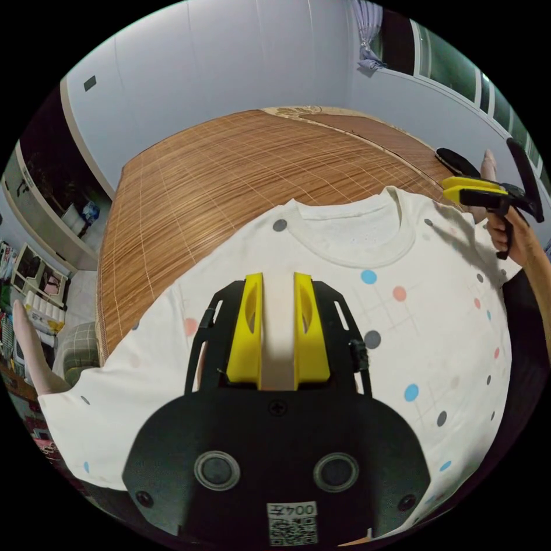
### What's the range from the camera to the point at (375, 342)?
5.9 in.

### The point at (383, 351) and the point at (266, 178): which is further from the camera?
The point at (266, 178).

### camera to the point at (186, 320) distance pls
6.7 in.

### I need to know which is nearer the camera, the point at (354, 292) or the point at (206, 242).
The point at (354, 292).

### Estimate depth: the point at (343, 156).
14.1 in.

